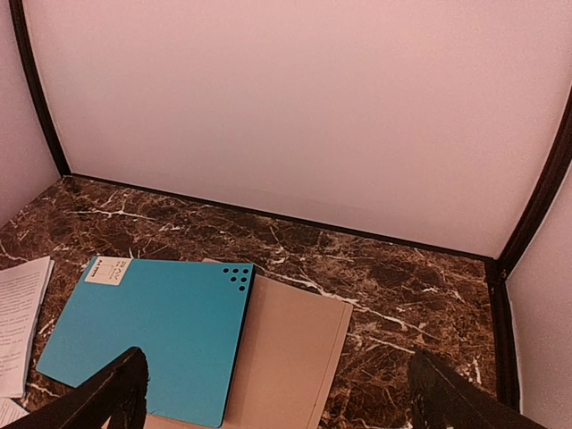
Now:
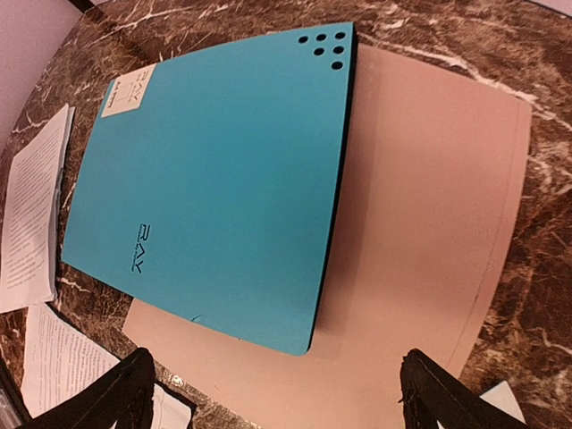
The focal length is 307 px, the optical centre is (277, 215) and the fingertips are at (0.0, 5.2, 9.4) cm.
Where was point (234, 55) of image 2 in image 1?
[184, 271]
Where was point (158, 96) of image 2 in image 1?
[133, 283]
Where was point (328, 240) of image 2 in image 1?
[231, 372]
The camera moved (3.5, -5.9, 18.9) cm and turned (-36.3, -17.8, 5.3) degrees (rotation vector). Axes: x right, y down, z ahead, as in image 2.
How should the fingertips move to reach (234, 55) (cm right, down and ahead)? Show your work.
In image 1: (184, 271)
Lens distortion: large, but it has little effect on this depth
Without the rotation = (184, 271) rotated by (36.3, 17.8, -5.3) degrees = (278, 71)
Parallax in x = 278 − 234 = 44 px
Pixels from centre = 278 − 277 = 1 px
Depth = (focal length × move right − pixels from centre × move ahead) / parallax = (307 × 3.5 − 1 × 18.9) / 44 = (1074.5 − 18.9) / 44 = 1055.6 / 44 = 24.0 cm
Right of the camera ≈ -3.7 cm
Down from the camera ≈ -13.9 cm
From the fingertips = (right, down, depth) − fingertips = (-3.7, -13.9, 24.0) − (0.0, 5.2, 9.4) = (-3.7, -19.1, 14.6) cm
Would the fingertips close on that exact spot? no
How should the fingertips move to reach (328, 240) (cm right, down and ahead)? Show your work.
In image 1: (231, 372)
Lens distortion: too large to triangulate
Depth by eye ≈ 17.5 cm
Right of the camera = (x − centre x) × depth / focal length = (328 − 277) × 17.5 / 307 = 2.9 cm
Down from the camera = (y − centre y) × depth / focal length = (240 − 215) × 17.5 / 307 = 1.4 cm
From the fingertips = (right, down, depth) − fingertips = (2.9, 1.4, 17.5) − (0.0, 5.2, 9.4) = (2.9, -3.8, 8.1) cm
Would the fingertips close on that exact spot? no
